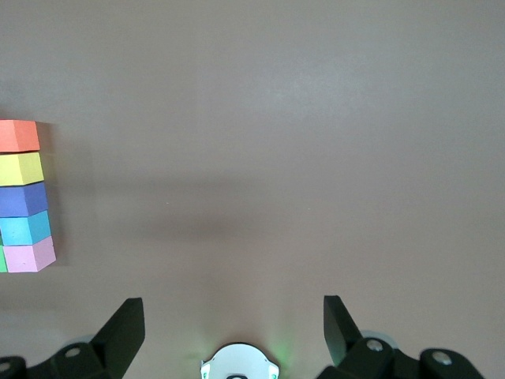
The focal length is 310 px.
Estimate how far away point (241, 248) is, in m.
0.684
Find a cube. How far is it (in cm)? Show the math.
Position in the image: (20, 169)
Endpoints: (20, 154), (21, 184)
Size in pixels = sqrt((21 - 20)^2 + (184 - 154)^2) = 30 px
Physical size: about 6.0 cm
Distance = focal length * physical size / size in pixels = 310 * 6.0 / 30 = 62.0 cm
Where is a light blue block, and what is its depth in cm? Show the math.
Position in the image: (20, 230)
Endpoints: (23, 217), (27, 244)
Size in pixels = sqrt((27 - 23)^2 + (244 - 217)^2) = 27 px
Physical size: about 5.6 cm
Distance = focal length * physical size / size in pixels = 310 * 5.6 / 27 = 64.3 cm
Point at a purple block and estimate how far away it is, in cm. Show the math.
Position in the image: (20, 200)
Endpoints: (21, 185), (24, 215)
Size in pixels = sqrt((24 - 21)^2 + (215 - 185)^2) = 30 px
Physical size: about 6.1 cm
Distance = focal length * physical size / size in pixels = 310 * 6.1 / 30 = 63.0 cm
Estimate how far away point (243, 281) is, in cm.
70.0
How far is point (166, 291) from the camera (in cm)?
70.9
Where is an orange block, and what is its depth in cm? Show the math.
Position in the image: (18, 133)
Endpoints: (19, 120), (19, 151)
Size in pixels = 151 - 120 = 31 px
Physical size: about 6.2 cm
Distance = focal length * physical size / size in pixels = 310 * 6.2 / 31 = 62.0 cm
